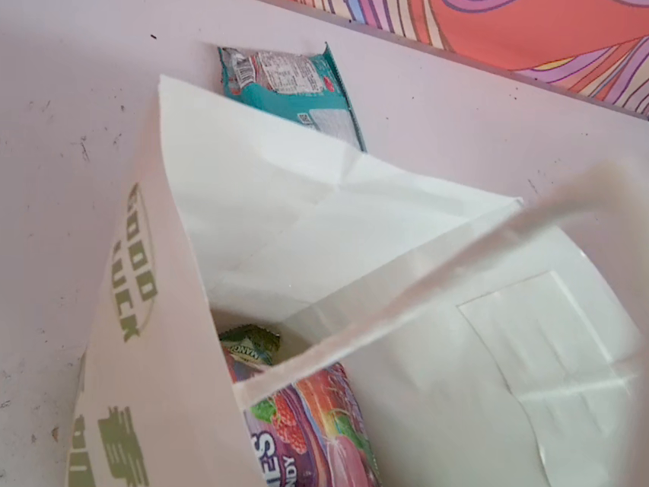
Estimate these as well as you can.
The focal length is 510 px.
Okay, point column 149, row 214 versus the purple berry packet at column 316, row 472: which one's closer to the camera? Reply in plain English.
In the depth comparison of point column 149, row 214 and the purple berry packet at column 316, row 472, the closer one is point column 149, row 214.
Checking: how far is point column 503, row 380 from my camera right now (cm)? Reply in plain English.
The range from the camera to point column 503, row 380 is 24.8 centimeters.
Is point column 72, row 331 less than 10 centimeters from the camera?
Nope.
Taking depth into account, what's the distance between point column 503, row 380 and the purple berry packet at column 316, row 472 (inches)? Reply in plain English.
Taking depth into account, point column 503, row 380 and the purple berry packet at column 316, row 472 are 3.8 inches apart.
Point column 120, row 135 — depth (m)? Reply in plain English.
The camera sees point column 120, row 135 at a depth of 0.404 meters.
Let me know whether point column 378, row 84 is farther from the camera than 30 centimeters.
Yep.
